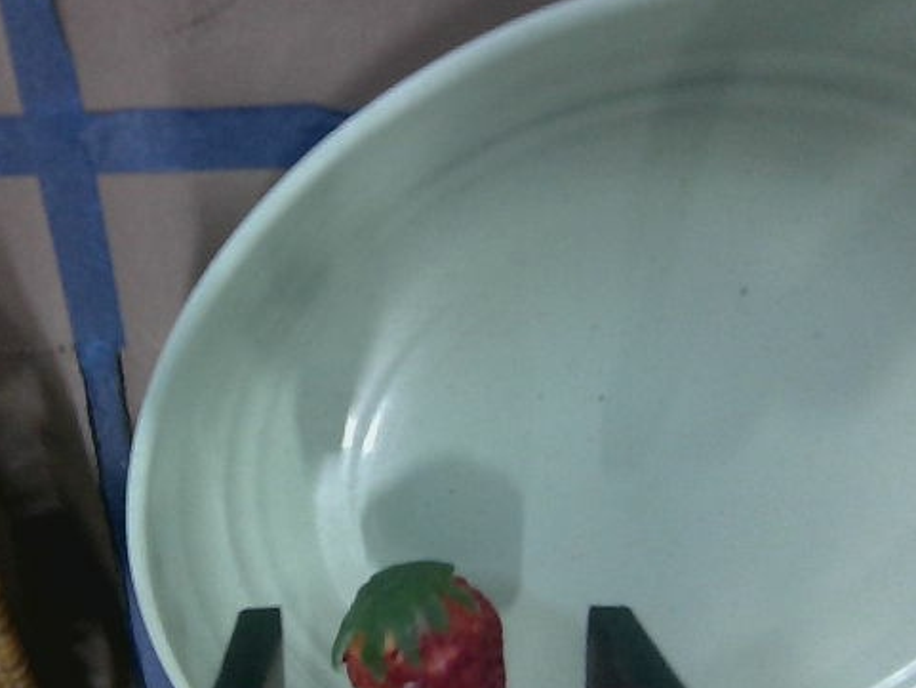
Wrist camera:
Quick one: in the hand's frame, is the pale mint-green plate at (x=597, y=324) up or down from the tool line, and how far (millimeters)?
Up by 57 millimeters
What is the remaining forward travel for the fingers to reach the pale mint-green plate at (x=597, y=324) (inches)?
0.2 inches
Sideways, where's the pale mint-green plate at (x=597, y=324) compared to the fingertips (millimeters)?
Right by 27 millimeters
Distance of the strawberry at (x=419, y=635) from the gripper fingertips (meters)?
0.010 meters
